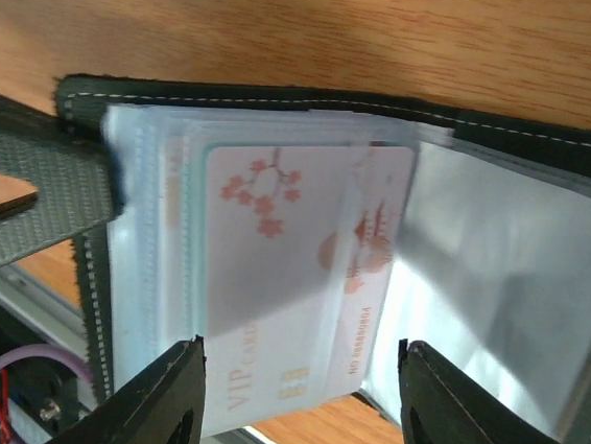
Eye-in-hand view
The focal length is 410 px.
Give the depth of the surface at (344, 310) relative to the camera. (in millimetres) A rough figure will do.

124

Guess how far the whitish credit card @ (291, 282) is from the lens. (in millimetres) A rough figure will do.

111

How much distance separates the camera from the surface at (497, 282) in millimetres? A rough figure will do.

108

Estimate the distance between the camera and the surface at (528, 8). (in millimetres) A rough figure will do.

90

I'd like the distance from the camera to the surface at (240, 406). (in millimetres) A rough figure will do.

123

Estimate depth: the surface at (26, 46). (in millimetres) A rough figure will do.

186

